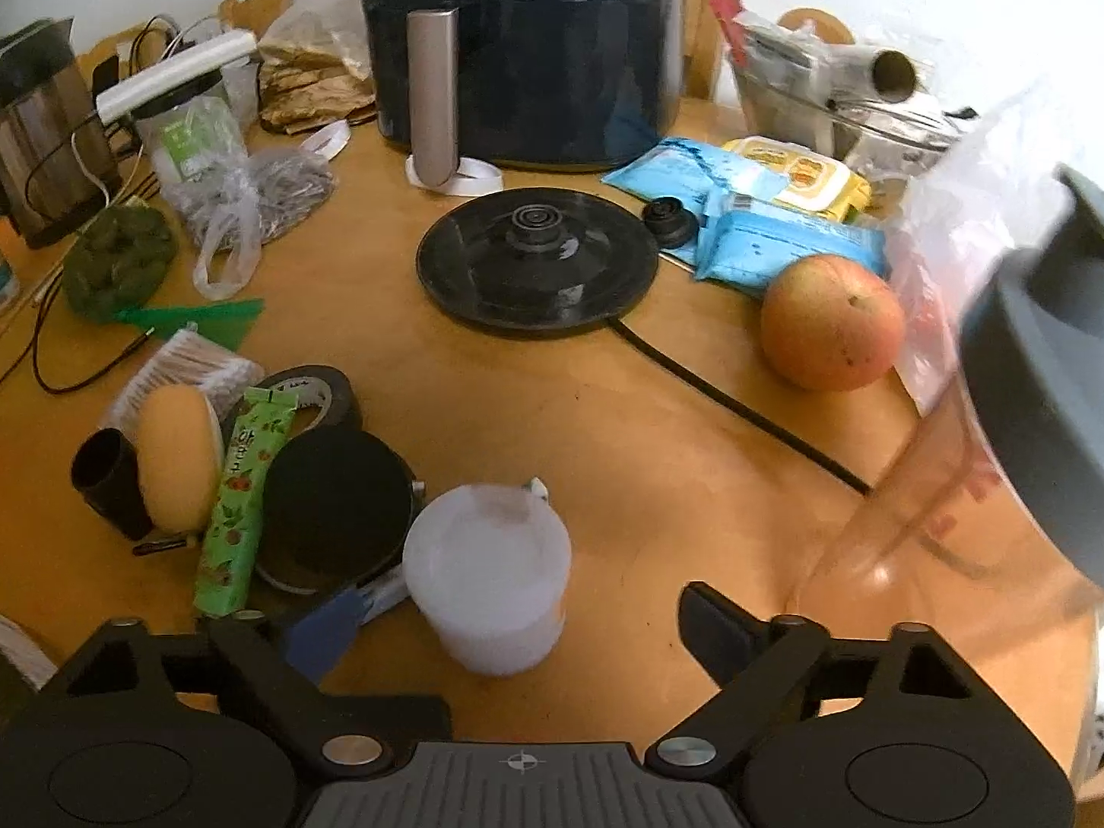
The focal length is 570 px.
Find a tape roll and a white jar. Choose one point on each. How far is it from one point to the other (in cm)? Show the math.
Tape roll: pixel (314, 388), depth ≈ 28.0 cm
White jar: pixel (489, 575), depth ≈ 17.5 cm
Offset across the image ≈ 11.9 cm
Depth offset = 28.0 - 17.5 = 10.5 cm
Straight-line distance = √(offset across the image² + depth offset²) = √(11.9² + 10.5²) = 15.9 cm
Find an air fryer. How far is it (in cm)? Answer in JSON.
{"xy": [519, 35], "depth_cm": 32.0}
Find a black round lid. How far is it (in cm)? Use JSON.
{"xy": [333, 506], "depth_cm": 20.3}
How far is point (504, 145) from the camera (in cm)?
40.0
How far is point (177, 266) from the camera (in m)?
0.389
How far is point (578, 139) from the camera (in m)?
0.389
